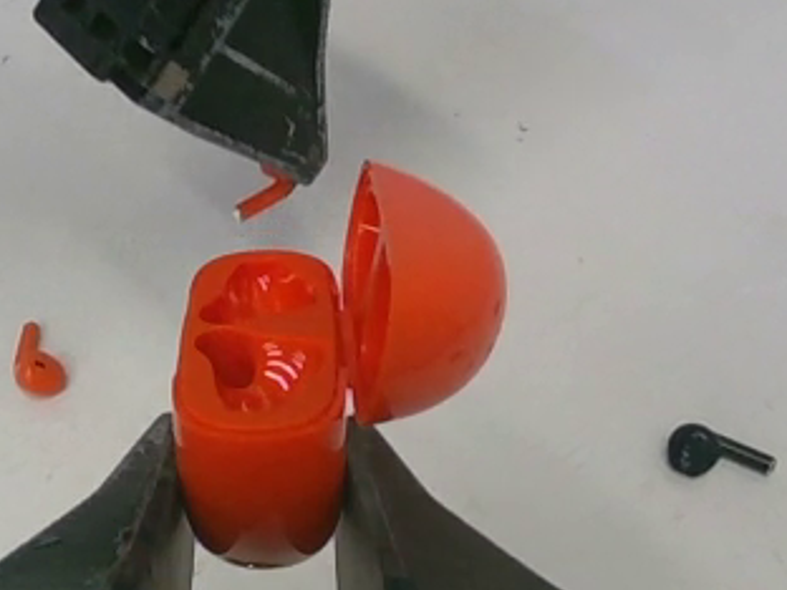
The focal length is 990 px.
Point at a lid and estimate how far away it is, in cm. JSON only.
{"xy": [419, 278], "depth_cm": 10.7}
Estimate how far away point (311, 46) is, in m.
0.287
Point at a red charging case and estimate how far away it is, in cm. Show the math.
Location: (281, 339)
Opposite edges: (184, 493), (450, 196)
Apparent span = √((450 - 184)² + (493 - 196)²) = 399 px
Physical span ≈ 4.8 cm
Depth = focal length · physical span / apparent span = 990 · 4.8 / 399 = 11.9 cm
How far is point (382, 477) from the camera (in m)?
0.115
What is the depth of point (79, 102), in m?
0.434
